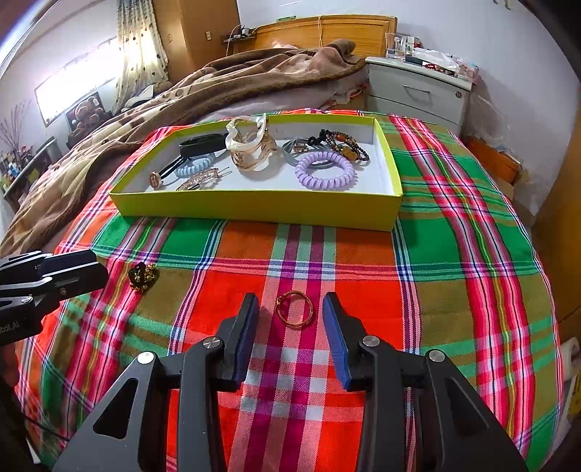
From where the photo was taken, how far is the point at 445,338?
0.10 meters

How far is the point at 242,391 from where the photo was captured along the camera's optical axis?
0.10 meters

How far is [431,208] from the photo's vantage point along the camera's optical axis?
0.16 metres

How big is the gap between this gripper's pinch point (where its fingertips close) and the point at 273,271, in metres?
0.03

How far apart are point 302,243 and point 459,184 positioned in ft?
0.59

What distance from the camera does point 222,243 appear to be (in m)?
0.16

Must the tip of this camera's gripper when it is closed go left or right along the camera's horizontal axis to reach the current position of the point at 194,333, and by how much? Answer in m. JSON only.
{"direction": "left", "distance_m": 0.057}

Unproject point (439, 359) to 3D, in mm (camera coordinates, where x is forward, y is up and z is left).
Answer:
(60, -43, -55)

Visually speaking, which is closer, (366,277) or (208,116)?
(366,277)

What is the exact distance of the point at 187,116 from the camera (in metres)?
0.46

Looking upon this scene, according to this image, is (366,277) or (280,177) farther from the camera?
(280,177)

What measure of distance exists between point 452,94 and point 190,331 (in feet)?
2.86

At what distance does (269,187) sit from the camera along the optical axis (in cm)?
19.2

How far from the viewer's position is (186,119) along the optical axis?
45.2 cm

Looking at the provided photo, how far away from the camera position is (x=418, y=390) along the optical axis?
6.0 cm

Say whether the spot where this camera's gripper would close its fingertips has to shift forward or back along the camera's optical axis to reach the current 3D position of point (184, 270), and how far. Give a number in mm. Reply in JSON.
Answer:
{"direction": "forward", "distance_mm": 19}

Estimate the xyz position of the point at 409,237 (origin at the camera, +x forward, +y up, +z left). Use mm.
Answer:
(147, 4, -88)

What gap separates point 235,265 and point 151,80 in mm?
2698

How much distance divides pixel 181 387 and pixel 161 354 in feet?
0.25

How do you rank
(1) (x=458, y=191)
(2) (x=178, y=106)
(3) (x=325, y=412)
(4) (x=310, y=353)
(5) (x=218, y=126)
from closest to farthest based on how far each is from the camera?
(3) (x=325, y=412) → (4) (x=310, y=353) → (1) (x=458, y=191) → (5) (x=218, y=126) → (2) (x=178, y=106)

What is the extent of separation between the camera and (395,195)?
4.91 inches

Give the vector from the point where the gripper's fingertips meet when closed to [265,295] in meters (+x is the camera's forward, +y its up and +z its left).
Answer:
(0.002, 0.006, 0.015)

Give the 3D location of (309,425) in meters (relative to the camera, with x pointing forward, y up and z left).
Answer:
(0.083, -0.090, -0.010)

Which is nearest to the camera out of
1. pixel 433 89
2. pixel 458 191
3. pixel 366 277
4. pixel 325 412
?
pixel 325 412

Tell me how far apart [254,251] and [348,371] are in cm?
10.4

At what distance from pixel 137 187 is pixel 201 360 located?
24.3cm

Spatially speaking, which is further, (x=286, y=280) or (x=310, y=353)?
(x=286, y=280)
